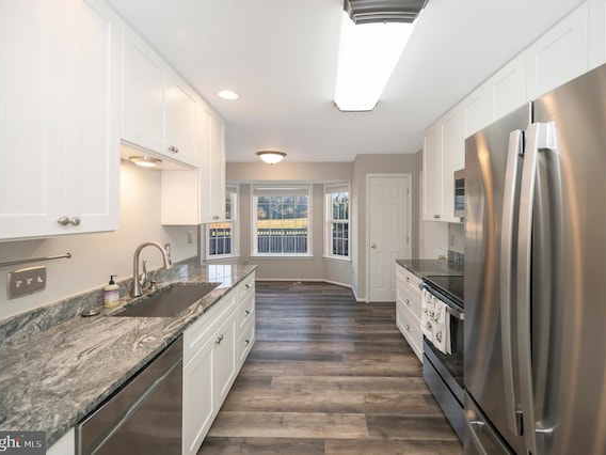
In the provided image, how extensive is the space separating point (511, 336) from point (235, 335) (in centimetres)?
193

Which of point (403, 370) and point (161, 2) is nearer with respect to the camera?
point (161, 2)

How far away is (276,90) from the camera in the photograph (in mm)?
2167

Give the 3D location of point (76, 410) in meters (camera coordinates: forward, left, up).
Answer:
(0.76, 0.62, -0.50)

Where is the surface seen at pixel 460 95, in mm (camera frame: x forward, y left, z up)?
(2208, -1355, 1129)

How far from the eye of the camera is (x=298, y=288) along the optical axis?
5.42 meters

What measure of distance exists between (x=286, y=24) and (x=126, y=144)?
1.08 meters

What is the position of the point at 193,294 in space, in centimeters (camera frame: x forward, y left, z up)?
(213, 85, -53)

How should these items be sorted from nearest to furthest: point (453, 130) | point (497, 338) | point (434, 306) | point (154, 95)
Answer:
point (497, 338) < point (154, 95) < point (434, 306) < point (453, 130)

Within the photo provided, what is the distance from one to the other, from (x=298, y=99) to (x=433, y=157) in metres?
1.64

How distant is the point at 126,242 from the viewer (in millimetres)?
1949

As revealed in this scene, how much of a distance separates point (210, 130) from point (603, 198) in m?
2.60

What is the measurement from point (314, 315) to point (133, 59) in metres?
3.53

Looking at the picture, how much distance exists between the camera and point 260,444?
1.72m

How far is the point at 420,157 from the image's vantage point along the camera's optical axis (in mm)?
4316

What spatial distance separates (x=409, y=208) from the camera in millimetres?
4516

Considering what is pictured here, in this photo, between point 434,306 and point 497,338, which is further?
point 434,306

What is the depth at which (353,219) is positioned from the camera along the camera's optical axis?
511 cm

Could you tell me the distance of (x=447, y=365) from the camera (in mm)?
1851

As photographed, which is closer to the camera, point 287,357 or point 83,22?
point 83,22

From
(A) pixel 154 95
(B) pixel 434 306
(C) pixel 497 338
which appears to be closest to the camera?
(C) pixel 497 338

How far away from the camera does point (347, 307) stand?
4.34 meters

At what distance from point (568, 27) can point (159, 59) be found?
2283 millimetres
